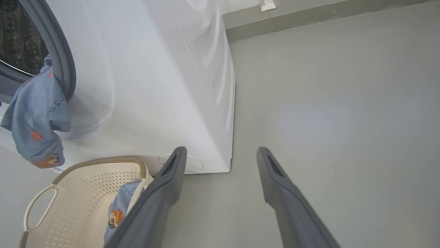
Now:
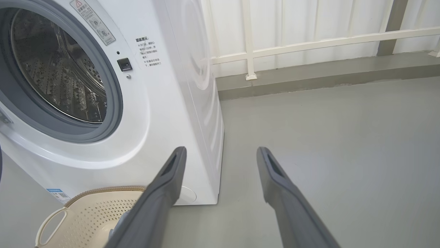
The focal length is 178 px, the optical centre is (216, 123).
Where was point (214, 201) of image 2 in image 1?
[226, 169]
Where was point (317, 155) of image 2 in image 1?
[361, 103]
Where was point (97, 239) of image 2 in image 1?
[100, 213]
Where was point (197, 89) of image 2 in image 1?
[182, 8]
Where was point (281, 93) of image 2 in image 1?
[307, 25]
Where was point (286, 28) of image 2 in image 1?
out of view
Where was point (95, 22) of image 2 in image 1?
out of view
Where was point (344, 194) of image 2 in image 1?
[402, 156]
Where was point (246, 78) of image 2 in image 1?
[262, 8]
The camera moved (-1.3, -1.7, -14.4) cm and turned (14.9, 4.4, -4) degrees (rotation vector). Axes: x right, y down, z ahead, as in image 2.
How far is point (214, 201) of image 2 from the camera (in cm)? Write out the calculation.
In image 1: (226, 169)
Lens distortion: small
With the camera's turn undone = (226, 169) rotated by (-14.9, -4.4, 4) degrees = (207, 223)
Parallax in y = 223 − 201 = 22 px
Pixels from centre = 223 − 123 = 100 px
Depth = (focal length × move down − pixels from centre × move ahead) / parallax = (178 × (-1.7) − 100 × (-14.4)) / 22 = (-302.6 − (-1440)) / 22 = 1137.4 / 22 = 51.7 cm
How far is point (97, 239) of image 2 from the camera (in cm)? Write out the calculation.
In image 1: (100, 213)
Lens distortion: too large to triangulate
Depth by eye ≈ 52.2 cm
